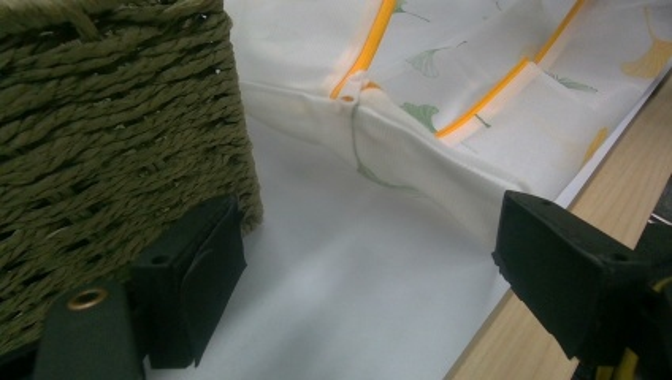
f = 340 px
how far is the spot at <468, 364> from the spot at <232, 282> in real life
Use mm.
117 mm or so.
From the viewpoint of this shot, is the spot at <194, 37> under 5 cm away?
No
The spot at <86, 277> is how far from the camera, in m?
I'd say 0.115 m.
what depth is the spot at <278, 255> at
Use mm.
The spot at <278, 255> sits about 167 mm away.
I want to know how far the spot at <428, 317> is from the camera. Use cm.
Maybe 15.5 cm.
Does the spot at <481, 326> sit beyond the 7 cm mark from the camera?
Yes
